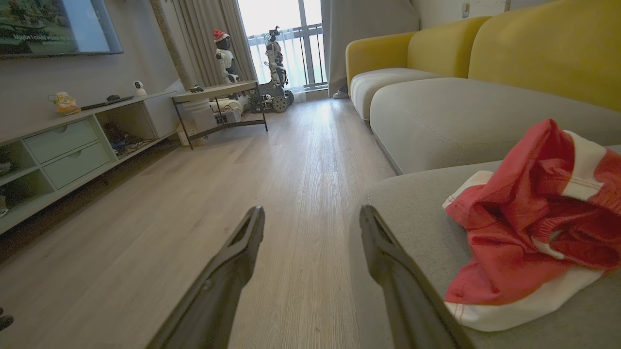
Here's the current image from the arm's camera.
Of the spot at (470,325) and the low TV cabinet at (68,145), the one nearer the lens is the spot at (470,325).
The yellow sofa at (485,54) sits 4.2 feet from the camera.
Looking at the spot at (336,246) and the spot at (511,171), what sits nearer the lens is the spot at (511,171).
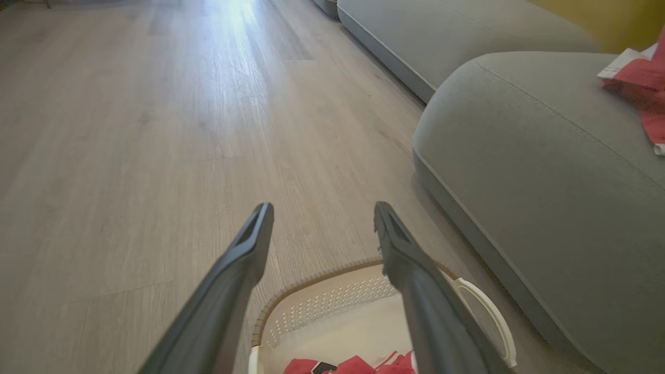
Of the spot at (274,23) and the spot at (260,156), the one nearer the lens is the spot at (260,156).
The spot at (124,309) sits 1.3 feet from the camera.
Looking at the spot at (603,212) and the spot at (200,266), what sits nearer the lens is the spot at (603,212).
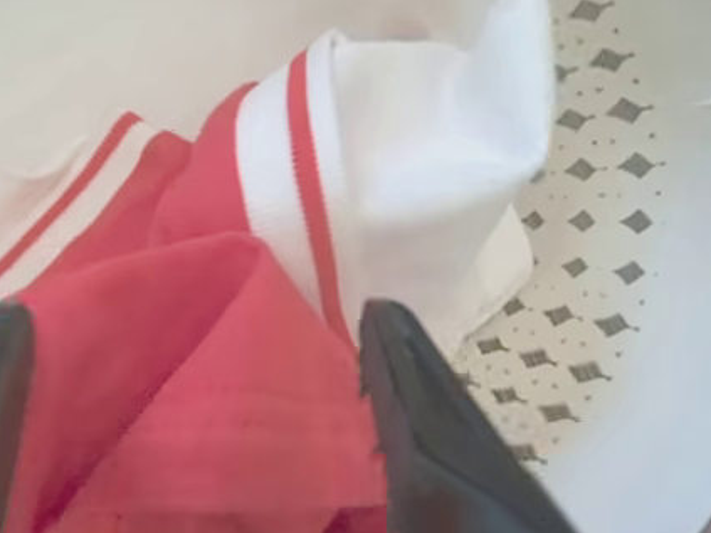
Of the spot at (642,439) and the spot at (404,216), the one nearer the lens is the spot at (404,216).
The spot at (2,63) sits 0.6 feet from the camera.
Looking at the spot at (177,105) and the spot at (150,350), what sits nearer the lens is the spot at (150,350).
